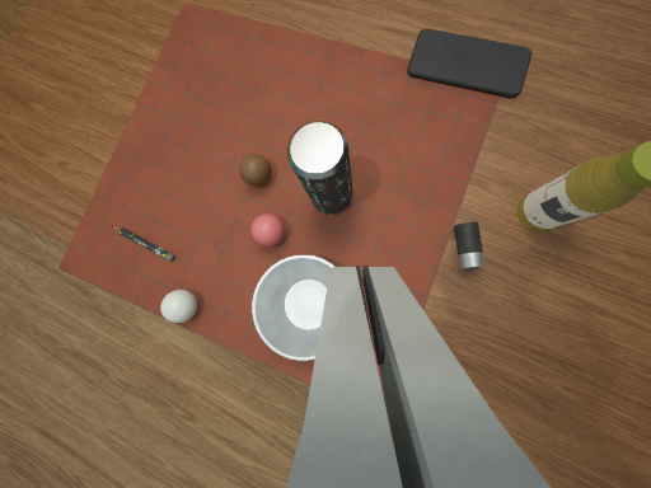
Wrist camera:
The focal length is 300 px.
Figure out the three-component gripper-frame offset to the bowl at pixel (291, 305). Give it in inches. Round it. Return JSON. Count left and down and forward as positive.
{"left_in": 2, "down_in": 8, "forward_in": 8}
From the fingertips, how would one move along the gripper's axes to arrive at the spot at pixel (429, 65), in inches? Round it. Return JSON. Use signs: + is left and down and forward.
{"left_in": -5, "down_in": -2, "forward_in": 15}
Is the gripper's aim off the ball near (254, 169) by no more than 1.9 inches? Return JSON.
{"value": false}
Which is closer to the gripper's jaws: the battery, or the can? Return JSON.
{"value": "can"}
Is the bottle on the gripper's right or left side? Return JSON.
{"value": "right"}
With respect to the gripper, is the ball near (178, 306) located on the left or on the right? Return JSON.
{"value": "left"}
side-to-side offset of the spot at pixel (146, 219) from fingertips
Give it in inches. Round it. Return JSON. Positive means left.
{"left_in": 10}
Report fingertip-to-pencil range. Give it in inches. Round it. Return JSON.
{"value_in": 16}
